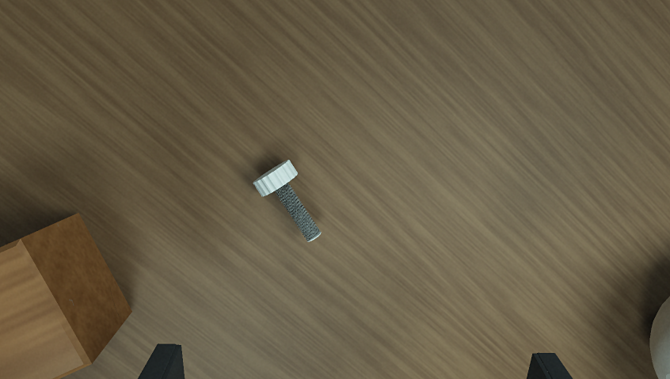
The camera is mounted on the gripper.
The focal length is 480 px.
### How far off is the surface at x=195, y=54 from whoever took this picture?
Roughly 0.161 m.

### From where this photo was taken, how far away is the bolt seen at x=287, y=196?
Roughly 0.162 m.

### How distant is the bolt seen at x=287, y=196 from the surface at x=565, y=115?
Roughly 0.108 m.

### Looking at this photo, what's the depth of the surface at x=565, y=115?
Roughly 0.180 m.

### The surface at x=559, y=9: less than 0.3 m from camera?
Yes.

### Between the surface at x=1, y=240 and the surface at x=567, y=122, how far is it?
Roughly 0.204 m.

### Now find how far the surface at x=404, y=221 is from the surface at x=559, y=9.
Roughly 0.095 m.

